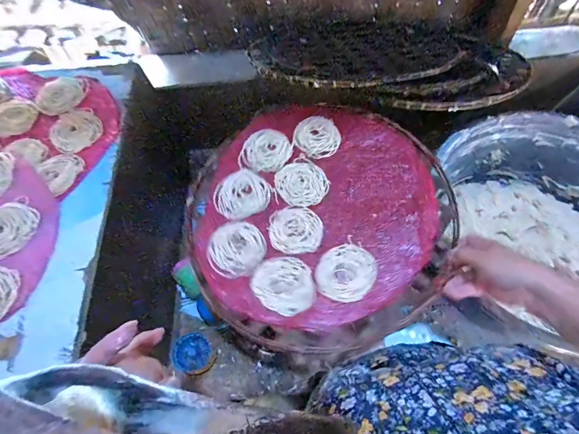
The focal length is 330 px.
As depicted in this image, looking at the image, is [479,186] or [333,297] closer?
[333,297]

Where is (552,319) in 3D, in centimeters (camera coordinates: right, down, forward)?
(29.0, 11.3, 32.8)

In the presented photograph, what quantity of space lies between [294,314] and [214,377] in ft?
0.863

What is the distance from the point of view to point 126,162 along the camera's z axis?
51.4 cm

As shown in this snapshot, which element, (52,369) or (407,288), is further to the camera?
(407,288)

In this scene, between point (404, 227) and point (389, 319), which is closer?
point (389, 319)

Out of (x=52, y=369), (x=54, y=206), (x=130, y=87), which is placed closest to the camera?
(x=52, y=369)

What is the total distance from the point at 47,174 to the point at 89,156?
0.058 metres

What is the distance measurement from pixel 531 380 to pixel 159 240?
1.608 feet

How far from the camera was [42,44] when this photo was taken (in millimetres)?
865

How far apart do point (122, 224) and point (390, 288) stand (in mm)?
378

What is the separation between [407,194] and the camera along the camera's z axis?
1.535 ft

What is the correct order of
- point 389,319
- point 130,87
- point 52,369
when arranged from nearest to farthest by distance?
1. point 52,369
2. point 389,319
3. point 130,87

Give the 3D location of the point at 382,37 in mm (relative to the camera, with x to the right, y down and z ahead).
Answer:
(219, -414, 759)

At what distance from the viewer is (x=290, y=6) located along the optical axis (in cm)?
71.7

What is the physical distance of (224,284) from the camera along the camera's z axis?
0.432m

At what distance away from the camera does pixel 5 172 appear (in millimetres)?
512

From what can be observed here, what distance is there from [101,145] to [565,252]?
0.759 meters

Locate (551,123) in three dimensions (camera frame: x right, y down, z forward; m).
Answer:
(0.473, -0.168, 0.550)

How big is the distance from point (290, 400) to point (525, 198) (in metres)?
0.570

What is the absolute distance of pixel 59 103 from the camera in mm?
579

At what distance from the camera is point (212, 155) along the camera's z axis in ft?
1.837

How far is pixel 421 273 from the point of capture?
411 millimetres
